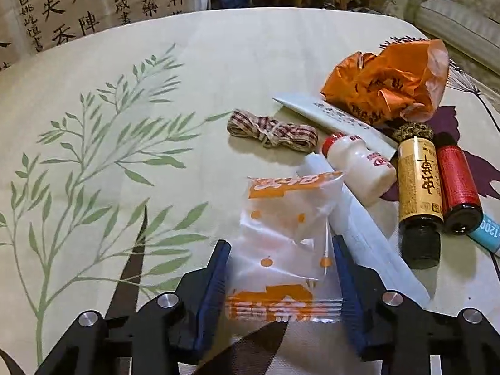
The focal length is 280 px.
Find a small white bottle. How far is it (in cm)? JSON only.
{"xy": [360, 162], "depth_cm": 13.1}
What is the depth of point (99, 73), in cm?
23.3
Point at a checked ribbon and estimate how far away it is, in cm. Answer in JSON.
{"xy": [271, 130], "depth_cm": 16.0}
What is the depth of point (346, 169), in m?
0.133
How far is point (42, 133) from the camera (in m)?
0.176
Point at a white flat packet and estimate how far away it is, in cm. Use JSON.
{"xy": [362, 236], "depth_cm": 12.0}
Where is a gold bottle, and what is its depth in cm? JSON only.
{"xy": [419, 187], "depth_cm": 12.5}
